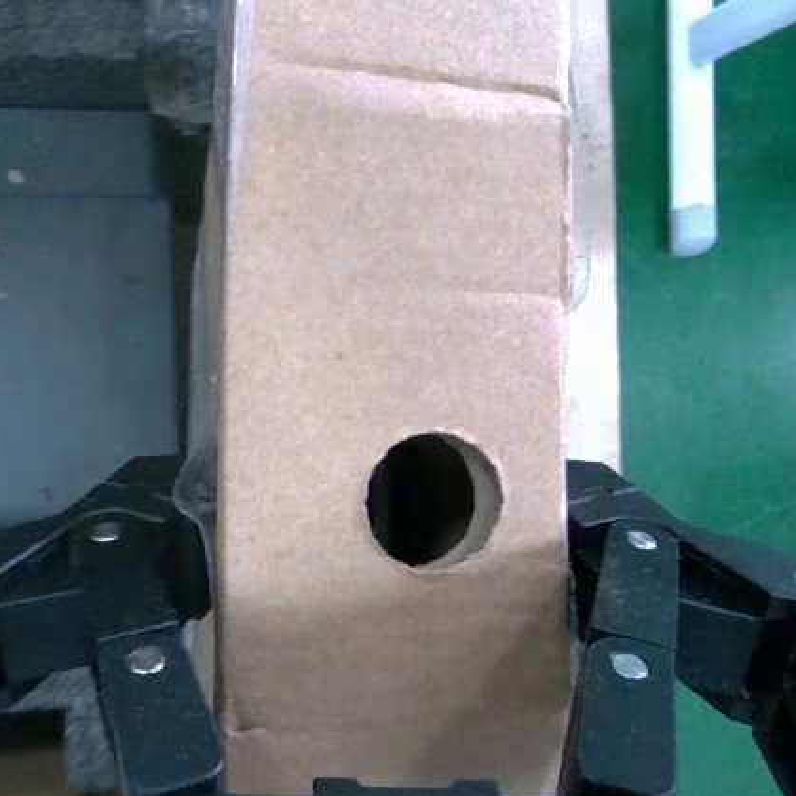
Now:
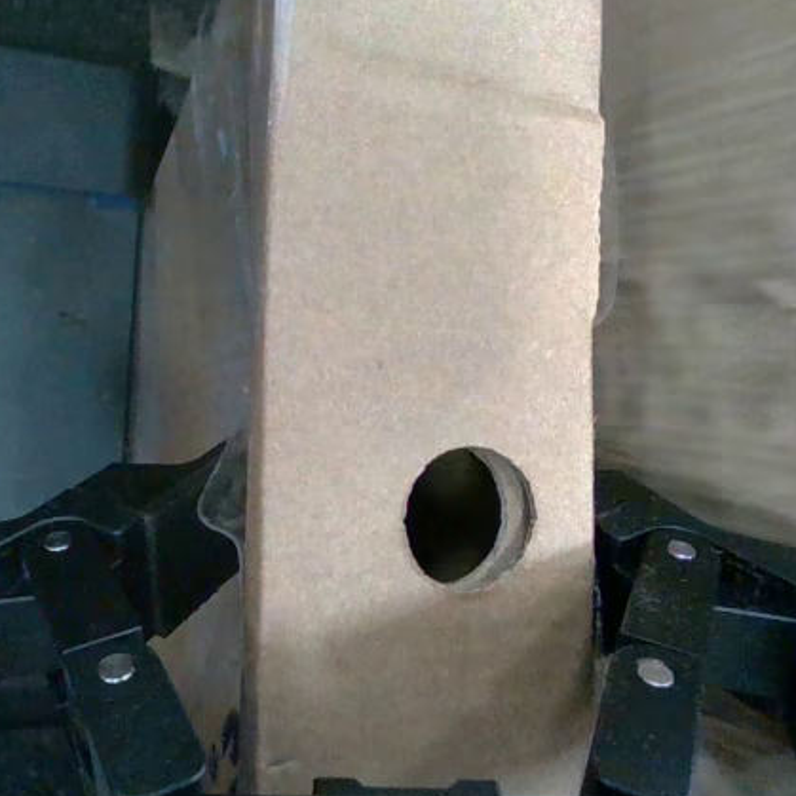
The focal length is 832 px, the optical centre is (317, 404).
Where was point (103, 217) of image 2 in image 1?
[143, 209]
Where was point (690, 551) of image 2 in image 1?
on the gripper
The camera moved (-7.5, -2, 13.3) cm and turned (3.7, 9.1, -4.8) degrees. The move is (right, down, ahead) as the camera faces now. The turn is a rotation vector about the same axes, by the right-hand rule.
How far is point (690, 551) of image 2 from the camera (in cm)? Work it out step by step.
Same point in image 1: it moves with the camera, so can't triangulate
Estimated depth ≈ 11.2 cm
